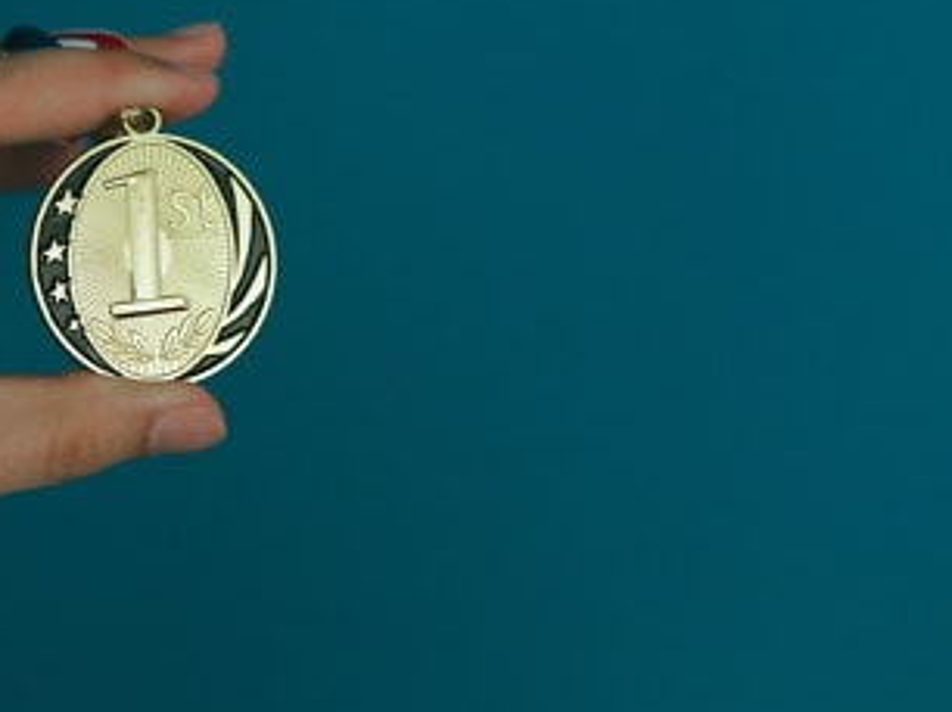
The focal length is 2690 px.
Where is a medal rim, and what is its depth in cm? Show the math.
Pixel: (241, 184)
Edges: (42, 200), (269, 312)
Size in the image = √((269 − 42)² + (312 − 200)²) = 253 px
Physical size ≈ 5.1 cm
Distance from the camera = focal length × physical size ÷ size in the image = 2690 × 5.1 ÷ 253 = 54.2 cm
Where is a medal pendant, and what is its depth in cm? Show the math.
Pixel: (154, 256)
Edges: (116, 119), (185, 377)
Size in the image = √((185 − 116)² + (377 − 119)²) = 267 px
Physical size ≈ 5.4 cm
Distance from the camera = focal length × physical size ÷ size in the image = 2690 × 5.4 ÷ 267 = 54.4 cm
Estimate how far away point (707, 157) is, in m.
0.66
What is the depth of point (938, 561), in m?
0.66
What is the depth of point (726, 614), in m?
0.66
